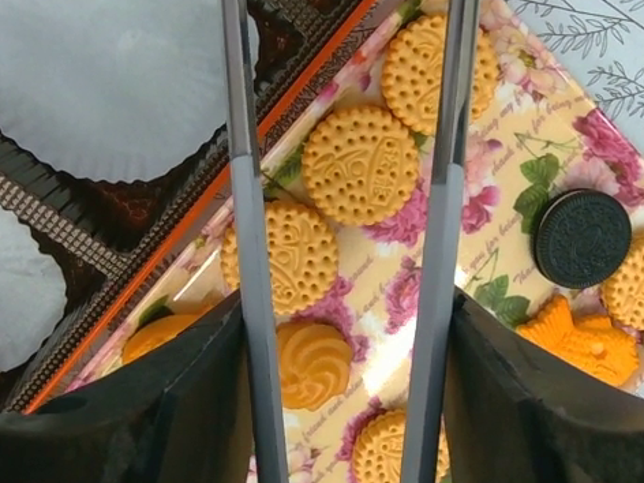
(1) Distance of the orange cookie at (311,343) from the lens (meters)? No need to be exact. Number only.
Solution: 0.26
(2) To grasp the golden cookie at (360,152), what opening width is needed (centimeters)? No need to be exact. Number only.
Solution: 5
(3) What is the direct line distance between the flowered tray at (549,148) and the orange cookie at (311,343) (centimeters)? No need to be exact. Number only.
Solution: 14
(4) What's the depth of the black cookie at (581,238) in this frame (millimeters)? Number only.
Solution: 264
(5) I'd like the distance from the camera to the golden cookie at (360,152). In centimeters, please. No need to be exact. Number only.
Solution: 24
